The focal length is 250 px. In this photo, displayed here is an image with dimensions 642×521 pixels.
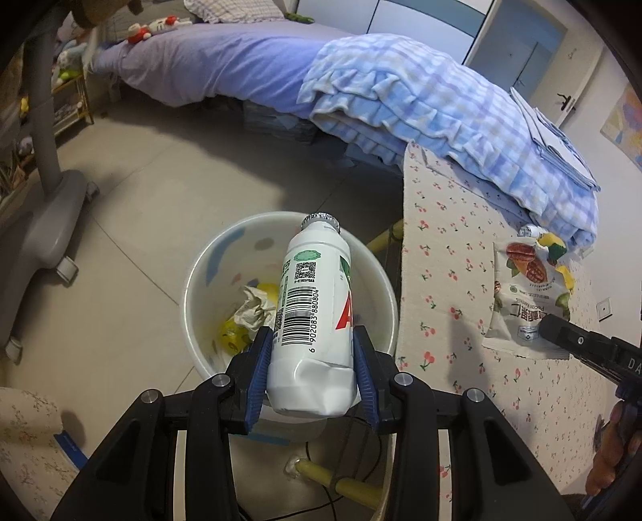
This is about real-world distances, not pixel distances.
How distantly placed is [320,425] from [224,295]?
235 millimetres

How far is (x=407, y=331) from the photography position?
0.670ft

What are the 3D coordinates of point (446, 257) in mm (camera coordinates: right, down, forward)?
(156, -16, 262)

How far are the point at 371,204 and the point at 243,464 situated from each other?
77.5cm

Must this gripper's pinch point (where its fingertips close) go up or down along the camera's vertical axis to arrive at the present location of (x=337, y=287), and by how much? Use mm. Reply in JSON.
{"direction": "up", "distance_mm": 27}

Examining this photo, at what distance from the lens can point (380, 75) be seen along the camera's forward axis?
320 mm

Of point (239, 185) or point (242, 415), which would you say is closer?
point (242, 415)

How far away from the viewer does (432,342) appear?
0.204 metres

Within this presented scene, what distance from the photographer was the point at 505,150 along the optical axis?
0.304 metres

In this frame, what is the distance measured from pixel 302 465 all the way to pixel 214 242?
0.396m

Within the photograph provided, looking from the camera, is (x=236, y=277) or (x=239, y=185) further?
(x=239, y=185)

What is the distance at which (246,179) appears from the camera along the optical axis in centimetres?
69.1

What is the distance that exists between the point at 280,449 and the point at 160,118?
127.0 cm

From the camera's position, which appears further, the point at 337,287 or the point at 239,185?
the point at 239,185

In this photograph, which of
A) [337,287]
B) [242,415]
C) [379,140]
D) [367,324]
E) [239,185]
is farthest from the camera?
[239,185]

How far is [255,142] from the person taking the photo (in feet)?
2.593

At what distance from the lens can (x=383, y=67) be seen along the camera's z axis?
0.313 metres

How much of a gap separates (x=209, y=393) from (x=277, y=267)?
24.7cm

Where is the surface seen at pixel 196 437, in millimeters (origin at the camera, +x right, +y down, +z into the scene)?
(-31, 44, 49)

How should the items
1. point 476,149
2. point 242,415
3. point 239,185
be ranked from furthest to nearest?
point 239,185 > point 476,149 > point 242,415

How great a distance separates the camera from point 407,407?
6.2 cm

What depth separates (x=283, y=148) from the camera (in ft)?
2.631

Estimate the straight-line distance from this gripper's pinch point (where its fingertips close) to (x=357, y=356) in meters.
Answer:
0.038

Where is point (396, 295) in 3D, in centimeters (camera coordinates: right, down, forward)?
(8.1, 2.5, 23.5)

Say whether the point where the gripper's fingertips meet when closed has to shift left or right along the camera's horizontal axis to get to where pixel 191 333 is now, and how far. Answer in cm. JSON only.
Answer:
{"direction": "left", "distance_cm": 9.2}

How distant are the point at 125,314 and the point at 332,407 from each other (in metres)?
0.558

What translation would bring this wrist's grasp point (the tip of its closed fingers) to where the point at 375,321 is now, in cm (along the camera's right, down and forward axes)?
(6.1, 1.6, 10.9)
